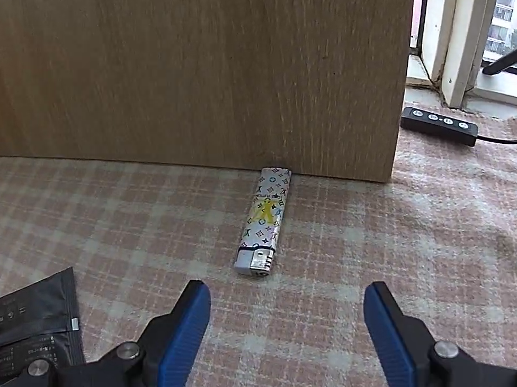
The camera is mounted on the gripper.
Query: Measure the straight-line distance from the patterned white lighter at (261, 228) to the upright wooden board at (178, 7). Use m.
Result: Around 0.152 metres.
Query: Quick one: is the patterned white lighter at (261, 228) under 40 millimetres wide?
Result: Yes.
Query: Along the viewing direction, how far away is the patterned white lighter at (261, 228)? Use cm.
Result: Around 20.4 centimetres.
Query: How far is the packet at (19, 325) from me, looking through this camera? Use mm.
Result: Around 165 millimetres.
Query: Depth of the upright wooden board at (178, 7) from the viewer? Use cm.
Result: Around 16.9 centimetres.
